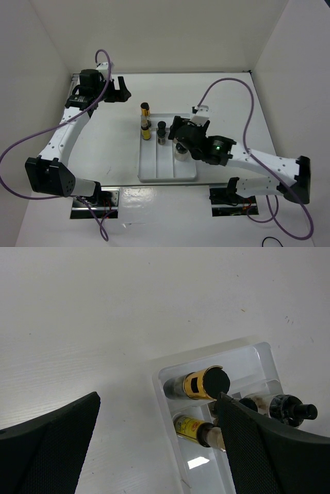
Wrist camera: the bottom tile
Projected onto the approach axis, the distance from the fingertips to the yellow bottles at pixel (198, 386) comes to 6 cm.
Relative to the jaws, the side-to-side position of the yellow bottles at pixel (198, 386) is 5 cm to the right.
